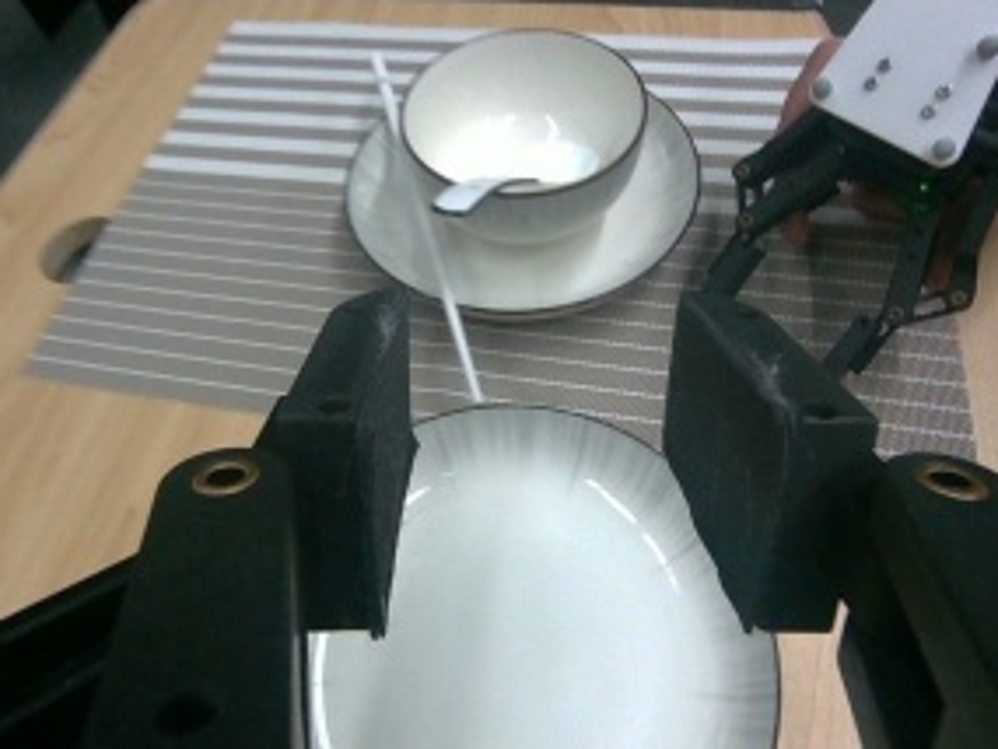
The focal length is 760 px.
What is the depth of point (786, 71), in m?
0.46
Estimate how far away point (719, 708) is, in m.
0.25
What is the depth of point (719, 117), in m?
0.44
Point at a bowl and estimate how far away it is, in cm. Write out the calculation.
Pixel: (527, 106)
Edges: (404, 136), (642, 136)
Apparent span = 642 - 404 = 238 px
True span ≈ 11.2 cm
Depth = focal length · true span / apparent span = 760 · 11.2 / 238 = 35.8 cm
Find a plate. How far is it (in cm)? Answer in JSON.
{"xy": [569, 642], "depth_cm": 28.0}
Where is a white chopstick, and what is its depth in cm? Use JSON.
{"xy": [383, 75], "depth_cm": 43.3}
